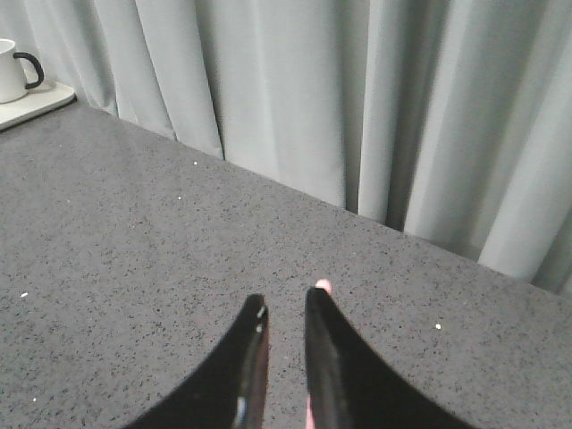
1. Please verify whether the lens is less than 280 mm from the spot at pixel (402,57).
No
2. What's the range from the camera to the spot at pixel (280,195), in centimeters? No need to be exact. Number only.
56
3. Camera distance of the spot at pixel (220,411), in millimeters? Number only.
64
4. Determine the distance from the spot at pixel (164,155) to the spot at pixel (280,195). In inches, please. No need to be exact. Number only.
8
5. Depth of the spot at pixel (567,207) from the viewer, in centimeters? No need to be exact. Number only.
40
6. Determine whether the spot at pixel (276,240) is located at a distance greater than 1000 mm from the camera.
No
